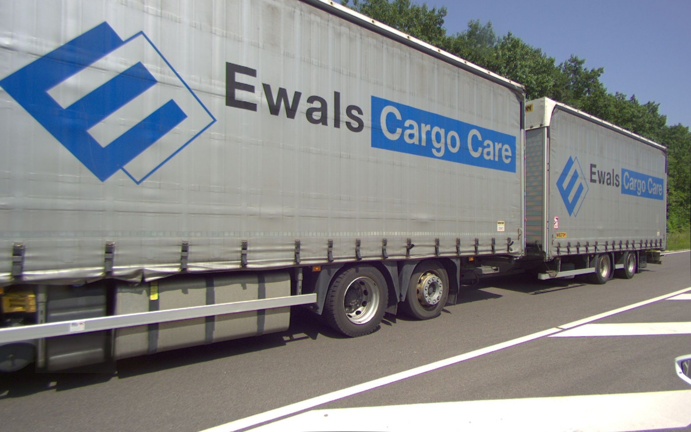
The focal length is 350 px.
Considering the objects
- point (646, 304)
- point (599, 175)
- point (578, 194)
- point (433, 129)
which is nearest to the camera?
point (433, 129)

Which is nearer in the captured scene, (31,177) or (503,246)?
(31,177)

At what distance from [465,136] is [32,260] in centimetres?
557

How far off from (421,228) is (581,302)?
3617 mm

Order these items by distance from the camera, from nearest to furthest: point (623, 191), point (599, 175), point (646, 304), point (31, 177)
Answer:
point (31, 177), point (646, 304), point (599, 175), point (623, 191)

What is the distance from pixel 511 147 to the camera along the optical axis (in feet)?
20.9

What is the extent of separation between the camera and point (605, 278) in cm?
915

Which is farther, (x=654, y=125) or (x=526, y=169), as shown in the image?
(x=654, y=125)

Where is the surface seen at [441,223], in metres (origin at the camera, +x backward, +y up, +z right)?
(-5.41, -0.07, 1.42)

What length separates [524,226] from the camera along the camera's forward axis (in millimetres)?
6908

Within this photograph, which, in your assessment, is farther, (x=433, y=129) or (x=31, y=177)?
(x=433, y=129)

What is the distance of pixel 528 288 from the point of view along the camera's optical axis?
7.68m

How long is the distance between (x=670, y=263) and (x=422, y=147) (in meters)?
13.2

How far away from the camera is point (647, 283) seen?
339 inches

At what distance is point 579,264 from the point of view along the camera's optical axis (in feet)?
27.6

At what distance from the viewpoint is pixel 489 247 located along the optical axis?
245 inches

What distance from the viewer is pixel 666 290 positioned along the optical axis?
306 inches

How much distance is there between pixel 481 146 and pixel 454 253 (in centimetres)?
183

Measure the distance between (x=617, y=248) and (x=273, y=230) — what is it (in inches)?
419

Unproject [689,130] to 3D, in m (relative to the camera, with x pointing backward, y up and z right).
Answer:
(-67.93, 16.31, 65.31)

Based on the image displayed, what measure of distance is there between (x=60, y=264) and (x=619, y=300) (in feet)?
27.4

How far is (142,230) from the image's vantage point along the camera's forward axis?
10.5 ft

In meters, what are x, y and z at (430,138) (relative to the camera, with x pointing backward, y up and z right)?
(-5.35, 1.17, 1.25)
